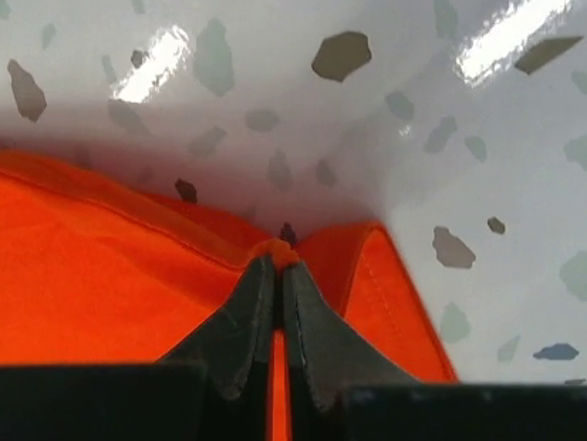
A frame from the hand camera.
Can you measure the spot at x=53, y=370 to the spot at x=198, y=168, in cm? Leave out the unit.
17.0
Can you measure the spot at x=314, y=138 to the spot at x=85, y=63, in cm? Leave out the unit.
8.2
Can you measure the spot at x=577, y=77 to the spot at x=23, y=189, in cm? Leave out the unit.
18.9
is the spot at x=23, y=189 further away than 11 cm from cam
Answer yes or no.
yes
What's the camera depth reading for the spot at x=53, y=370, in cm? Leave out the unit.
3.4
